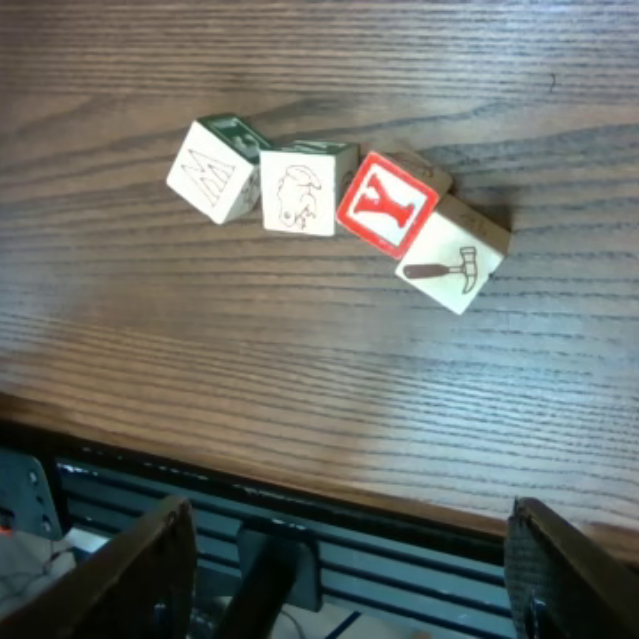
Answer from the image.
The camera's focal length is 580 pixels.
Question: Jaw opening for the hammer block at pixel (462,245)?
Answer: 3.0 centimetres

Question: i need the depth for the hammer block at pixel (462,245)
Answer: 20.5 centimetres

